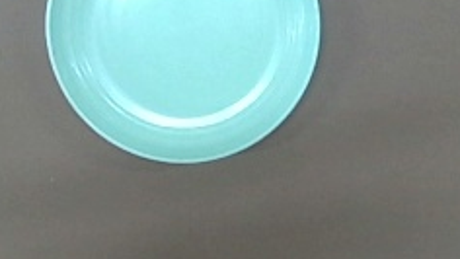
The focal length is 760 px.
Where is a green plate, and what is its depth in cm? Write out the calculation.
Location: (182, 16)
Edge pixels: (47, 26), (318, 26)
Size in pixels = 318 - 47 = 271 px
True size: about 19.5 cm
Distance from the camera = focal length * true size / size in pixels = 760 * 19.5 / 271 = 54.7 cm
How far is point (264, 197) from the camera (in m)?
0.582
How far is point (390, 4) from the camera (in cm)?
56.7
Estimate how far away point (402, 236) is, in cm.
58.4
